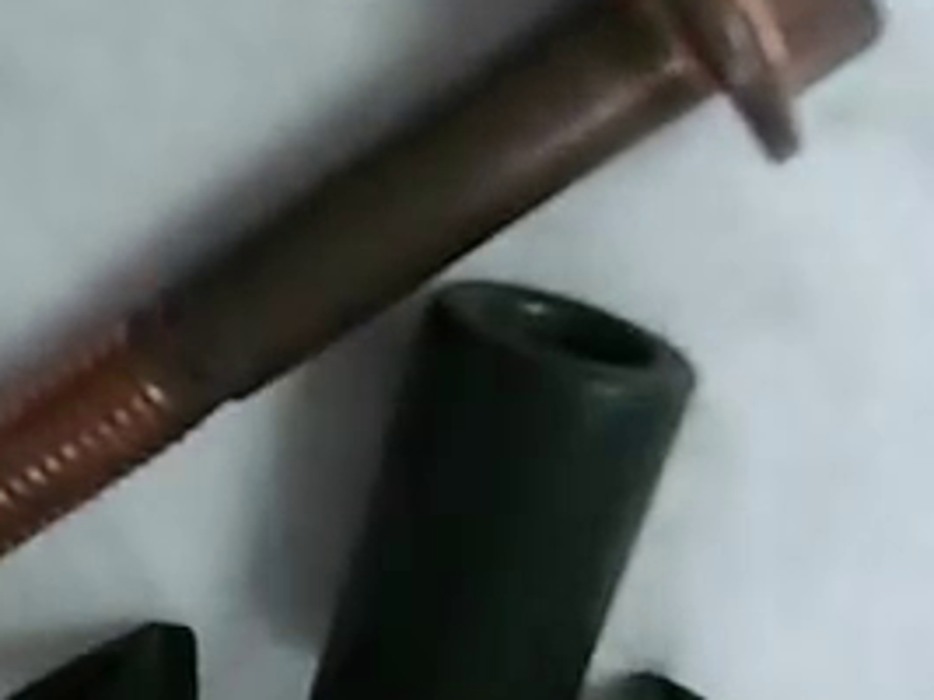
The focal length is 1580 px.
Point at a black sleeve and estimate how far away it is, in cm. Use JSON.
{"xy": [494, 547], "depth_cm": 11.7}
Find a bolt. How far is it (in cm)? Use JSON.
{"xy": [358, 246], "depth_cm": 11.3}
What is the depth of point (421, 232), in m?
0.11
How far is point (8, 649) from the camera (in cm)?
14.0
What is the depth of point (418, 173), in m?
0.11
